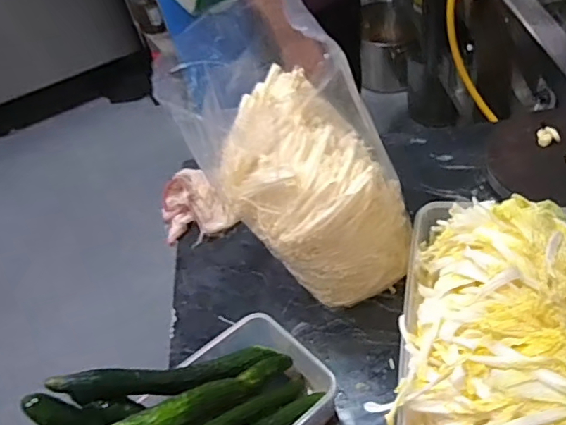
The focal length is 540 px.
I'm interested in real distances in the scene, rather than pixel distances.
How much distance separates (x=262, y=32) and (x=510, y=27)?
0.779 m

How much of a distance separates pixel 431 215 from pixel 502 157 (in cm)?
22.1

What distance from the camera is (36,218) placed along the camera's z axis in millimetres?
2273

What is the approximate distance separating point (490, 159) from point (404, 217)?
0.776 ft

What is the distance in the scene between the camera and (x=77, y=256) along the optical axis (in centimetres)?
223.8

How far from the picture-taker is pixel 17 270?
82.28 inches

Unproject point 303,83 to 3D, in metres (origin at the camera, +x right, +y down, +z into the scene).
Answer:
(0.035, -0.164, 0.753)

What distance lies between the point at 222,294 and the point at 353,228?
0.832 feet

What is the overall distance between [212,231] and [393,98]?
170.3 cm

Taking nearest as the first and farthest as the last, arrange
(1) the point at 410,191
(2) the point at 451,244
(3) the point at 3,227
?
(2) the point at 451,244 < (1) the point at 410,191 < (3) the point at 3,227

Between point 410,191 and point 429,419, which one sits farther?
point 410,191

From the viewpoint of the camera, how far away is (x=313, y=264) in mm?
696

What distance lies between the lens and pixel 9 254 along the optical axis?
213.3 centimetres

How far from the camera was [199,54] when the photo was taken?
741 millimetres

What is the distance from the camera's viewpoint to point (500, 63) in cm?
143.4

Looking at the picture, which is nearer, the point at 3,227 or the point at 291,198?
the point at 291,198

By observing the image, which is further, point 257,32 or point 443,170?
point 443,170

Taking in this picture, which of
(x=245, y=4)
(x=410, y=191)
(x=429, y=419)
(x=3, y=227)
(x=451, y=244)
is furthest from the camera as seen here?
(x=3, y=227)

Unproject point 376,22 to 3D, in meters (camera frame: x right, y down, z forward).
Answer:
(0.447, -0.846, 2.582)

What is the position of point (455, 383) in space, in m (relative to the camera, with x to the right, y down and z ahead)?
(0.177, 0.174, 0.516)

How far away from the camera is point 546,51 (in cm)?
112.0

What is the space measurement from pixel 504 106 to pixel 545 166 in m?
0.715

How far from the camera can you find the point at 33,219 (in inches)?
89.30
